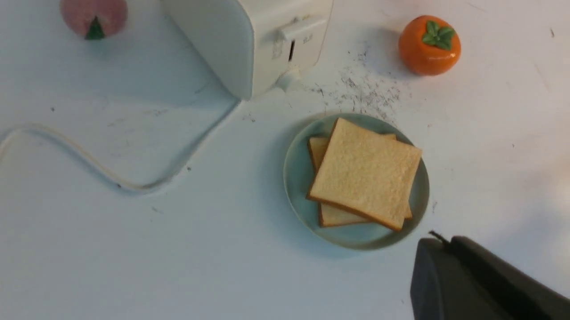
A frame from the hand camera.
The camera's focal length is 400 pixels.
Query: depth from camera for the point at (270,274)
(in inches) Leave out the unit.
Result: 17.7
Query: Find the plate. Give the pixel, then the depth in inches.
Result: (298,178), 19.6 in
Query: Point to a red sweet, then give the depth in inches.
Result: Red sweet not visible
